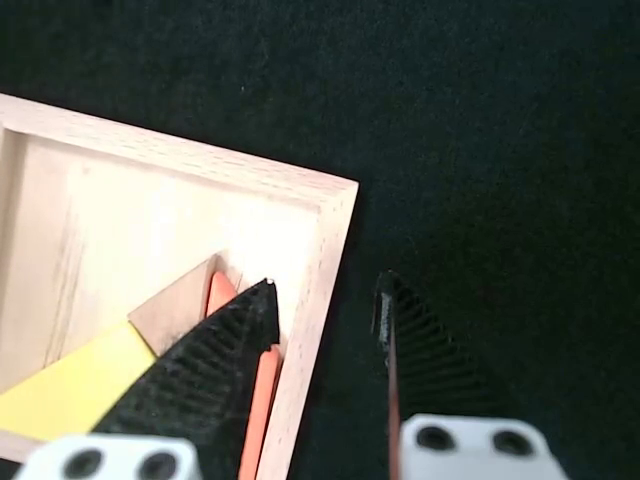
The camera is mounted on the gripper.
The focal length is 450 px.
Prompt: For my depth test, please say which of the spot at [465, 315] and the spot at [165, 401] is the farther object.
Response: spot at [465, 315]

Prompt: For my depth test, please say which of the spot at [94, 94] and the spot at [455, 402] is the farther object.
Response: spot at [94, 94]

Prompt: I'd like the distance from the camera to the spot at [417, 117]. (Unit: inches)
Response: 5.8

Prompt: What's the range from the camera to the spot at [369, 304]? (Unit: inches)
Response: 6.1

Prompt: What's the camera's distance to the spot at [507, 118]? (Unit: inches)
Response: 5.8

